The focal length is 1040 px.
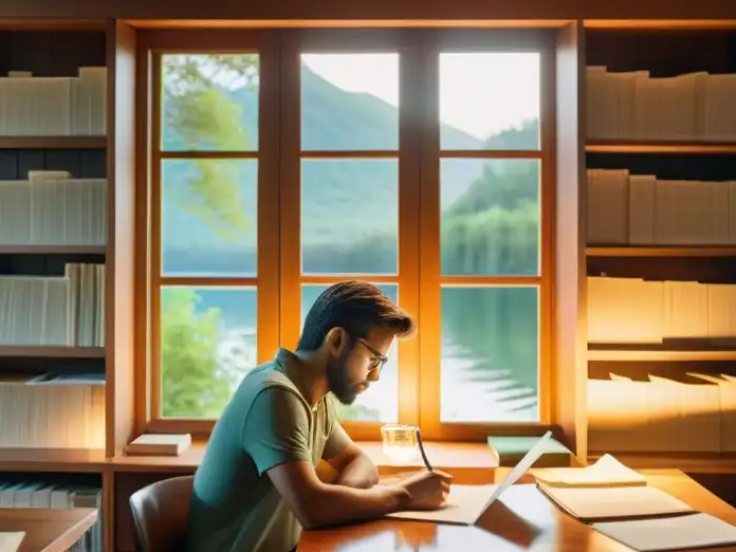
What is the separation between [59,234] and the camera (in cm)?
373

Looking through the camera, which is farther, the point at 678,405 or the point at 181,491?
the point at 678,405

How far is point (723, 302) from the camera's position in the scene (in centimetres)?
382

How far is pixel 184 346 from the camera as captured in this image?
400 cm

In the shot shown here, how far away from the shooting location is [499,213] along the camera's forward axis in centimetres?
400

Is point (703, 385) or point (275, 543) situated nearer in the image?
point (275, 543)

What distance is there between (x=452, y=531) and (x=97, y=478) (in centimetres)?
170

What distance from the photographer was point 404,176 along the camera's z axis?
3957 mm

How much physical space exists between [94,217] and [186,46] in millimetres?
764

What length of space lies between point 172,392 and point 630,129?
1.98 metres

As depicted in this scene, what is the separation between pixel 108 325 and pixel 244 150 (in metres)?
0.86

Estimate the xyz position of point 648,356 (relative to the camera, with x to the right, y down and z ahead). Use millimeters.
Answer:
(991, 286, 3728)

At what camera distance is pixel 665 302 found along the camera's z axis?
12.5ft

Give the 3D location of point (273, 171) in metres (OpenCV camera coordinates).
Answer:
(-0.36, -0.40, 3.95)

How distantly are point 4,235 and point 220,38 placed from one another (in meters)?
1.10

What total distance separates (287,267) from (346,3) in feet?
3.28

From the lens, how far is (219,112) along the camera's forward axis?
13.1ft

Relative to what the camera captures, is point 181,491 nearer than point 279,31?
Yes

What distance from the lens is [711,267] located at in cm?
407

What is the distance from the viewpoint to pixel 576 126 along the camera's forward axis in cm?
368

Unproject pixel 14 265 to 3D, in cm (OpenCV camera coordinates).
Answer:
(-138, -4, 398)
